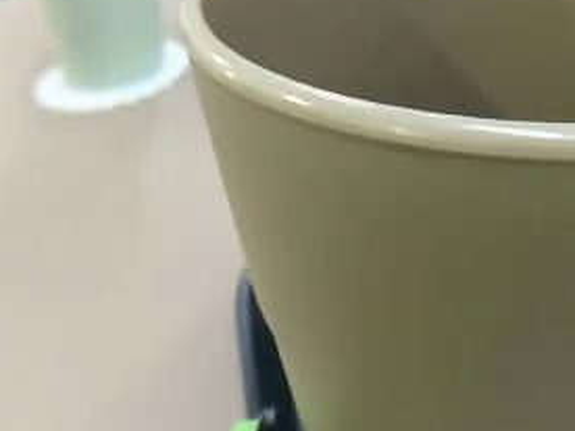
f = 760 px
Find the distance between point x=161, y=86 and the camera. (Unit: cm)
It's 44.0 centimeters away.
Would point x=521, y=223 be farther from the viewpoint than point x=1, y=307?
No
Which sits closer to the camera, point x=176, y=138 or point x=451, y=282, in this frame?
Point x=451, y=282 is in front.
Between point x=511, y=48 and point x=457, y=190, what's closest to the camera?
Point x=457, y=190, I think.
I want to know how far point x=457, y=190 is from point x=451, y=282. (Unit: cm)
Straight line: 1.2 centimeters.
